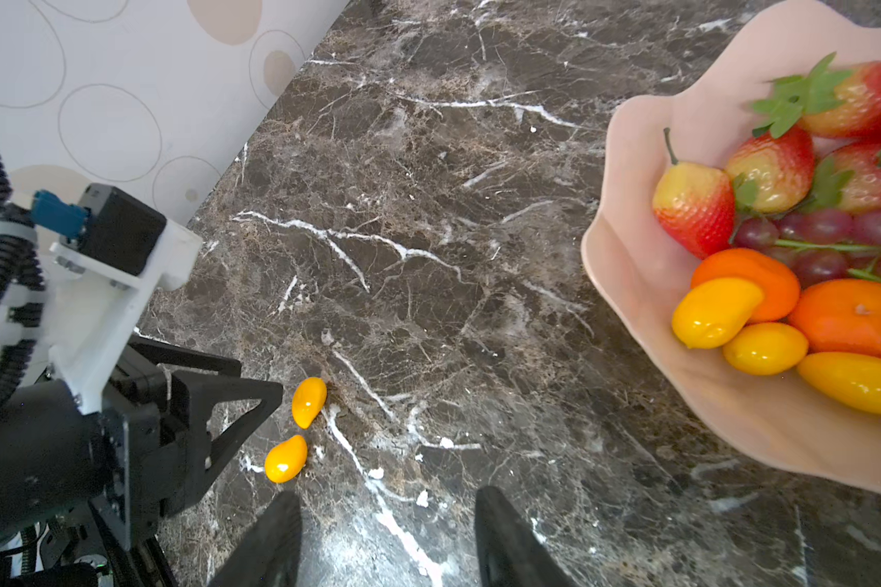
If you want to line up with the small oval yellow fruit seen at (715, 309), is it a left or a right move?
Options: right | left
right
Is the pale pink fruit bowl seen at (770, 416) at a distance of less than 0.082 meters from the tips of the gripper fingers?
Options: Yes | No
No
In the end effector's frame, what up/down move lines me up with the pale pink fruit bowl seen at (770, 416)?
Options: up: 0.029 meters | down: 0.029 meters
down: 0.029 meters
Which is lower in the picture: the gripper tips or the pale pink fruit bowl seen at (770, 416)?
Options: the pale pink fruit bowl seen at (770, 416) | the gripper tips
the gripper tips
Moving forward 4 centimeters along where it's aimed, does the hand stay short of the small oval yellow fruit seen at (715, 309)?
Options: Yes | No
Yes
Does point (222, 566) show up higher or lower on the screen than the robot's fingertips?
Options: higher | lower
lower
